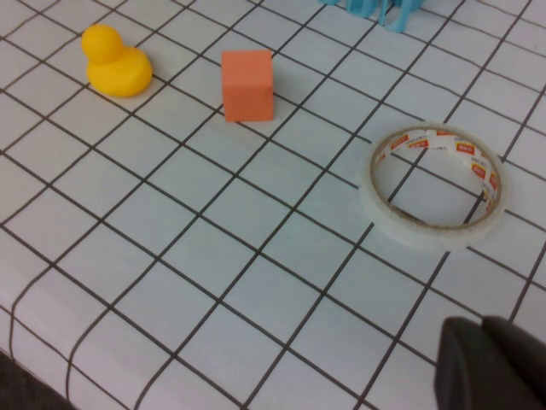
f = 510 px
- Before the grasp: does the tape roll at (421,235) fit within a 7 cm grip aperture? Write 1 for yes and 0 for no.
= 0
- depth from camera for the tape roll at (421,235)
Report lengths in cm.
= 32.5
